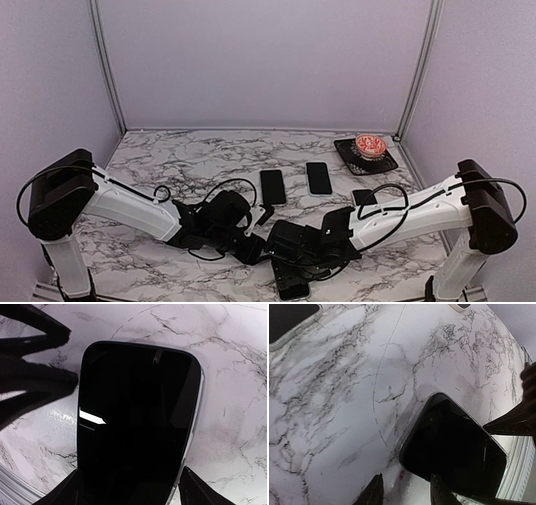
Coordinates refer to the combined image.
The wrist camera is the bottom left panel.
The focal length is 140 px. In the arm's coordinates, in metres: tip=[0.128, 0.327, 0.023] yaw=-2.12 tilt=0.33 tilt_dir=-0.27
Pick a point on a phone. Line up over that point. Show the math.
Phone: pixel (133, 409)
Going straight down, the gripper lands at: (131, 476)
Error right in the image ≈ 0.002 m
Error up in the image ≈ 0.049 m
Image right, in the arm's axes = (cos(yaw), sin(yaw)) = (cos(-2.12), sin(-2.12)) = (-0.522, -0.853)
Image up, in the arm's axes = (-sin(yaw), cos(yaw)) = (0.853, -0.522)
Move = error right * image right + error up * image up = 0.002 * (-0.522, -0.853) + 0.049 * (0.853, -0.522) = (0.041, -0.027) m
Goal = tip + move = (0.128, 0.327) + (0.041, -0.027) = (0.169, 0.300) m
Length of the move = sqrt(0.041^2 + (-0.027)^2) = 0.049 m
Lined up before moving (within 0.02 m)? 0.049 >= 0.02, so no
